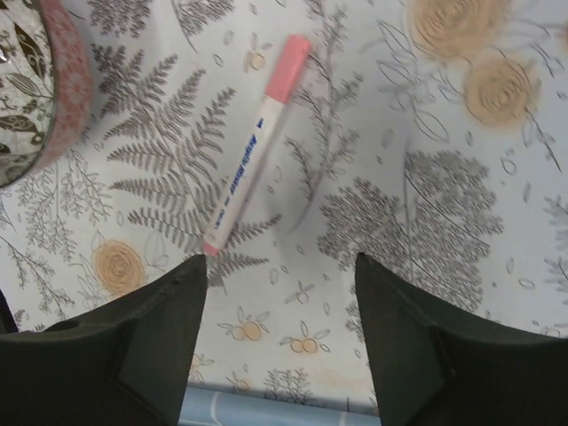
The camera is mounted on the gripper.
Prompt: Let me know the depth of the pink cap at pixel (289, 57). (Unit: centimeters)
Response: 17.0 cm

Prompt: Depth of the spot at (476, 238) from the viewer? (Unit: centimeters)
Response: 17.2 cm

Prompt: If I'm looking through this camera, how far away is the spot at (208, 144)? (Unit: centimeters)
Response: 19.5 cm

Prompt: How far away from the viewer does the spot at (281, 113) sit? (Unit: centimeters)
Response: 18.0 cm

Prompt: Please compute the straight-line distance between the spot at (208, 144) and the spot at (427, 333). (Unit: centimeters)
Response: 15.6 cm

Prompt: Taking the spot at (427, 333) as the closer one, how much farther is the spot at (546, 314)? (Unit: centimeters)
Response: 9.9 cm

